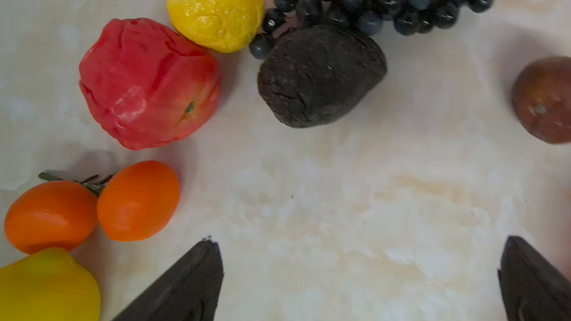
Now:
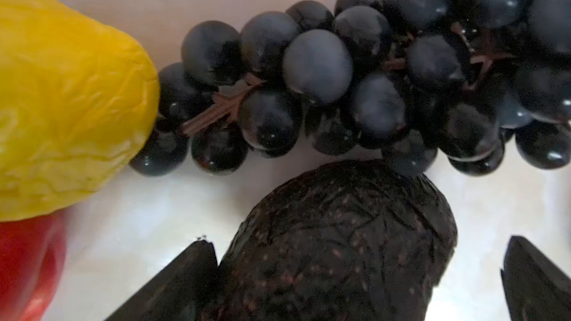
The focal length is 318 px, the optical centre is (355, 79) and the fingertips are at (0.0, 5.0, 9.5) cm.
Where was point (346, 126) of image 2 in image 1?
[341, 11]
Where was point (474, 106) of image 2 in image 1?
out of view
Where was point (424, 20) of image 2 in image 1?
out of view
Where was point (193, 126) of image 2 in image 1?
[277, 32]
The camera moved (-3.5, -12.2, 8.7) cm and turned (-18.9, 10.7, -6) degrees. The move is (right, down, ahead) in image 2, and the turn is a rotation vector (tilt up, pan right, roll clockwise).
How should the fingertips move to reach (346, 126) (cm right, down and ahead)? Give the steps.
Match in image 1: (341, 11)
Lens distortion: small
Without the rotation = (341, 11) rotated by (18.9, -10.7, 6) degrees = (288, -120)
Disparity in y = -120 - 126 = -246 px
Pixels from centre = -120 - 79 = -199 px
Depth = (focal length * move down - pixels from centre * move ahead) / disparity = (318 * (-12.2) - (-199) * 8.7) / (-246) = (-3879.6 - (-1731.3)) / (-246) = -2148.3 / (-246) = 8.7 cm
Right of the camera = (x - centre x) * depth / focal length = (346 - 355) * 8.7 / 318 = -0.2 cm
Down from the camera = (y - centre y) * depth / focal length = (126 - 79) * 8.7 / 318 = 1.3 cm
Offset = (right, down, depth) - fingertips = (-0.2, 1.3, 8.7) - (0.0, 5.0, 9.5) = (-0.2, -3.7, -0.8) cm
Would the fingertips close on that exact spot? no
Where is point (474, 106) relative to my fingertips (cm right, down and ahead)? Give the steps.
Match in image 1: out of view, so can't triangulate
Estimated depth: about 8.7 cm
Right of the camera = (x - centre x) * depth / focal length = (474 - 355) * 8.7 / 318 = 3.3 cm
Down from the camera = (y - centre y) * depth / focal length = (106 - 79) * 8.7 / 318 = 0.7 cm
Offset = (right, down, depth) - fingertips = (3.3, 0.7, 8.7) - (0.0, 5.0, 9.5) = (3.3, -4.3, -0.8) cm
Would the fingertips close on that exact spot? no
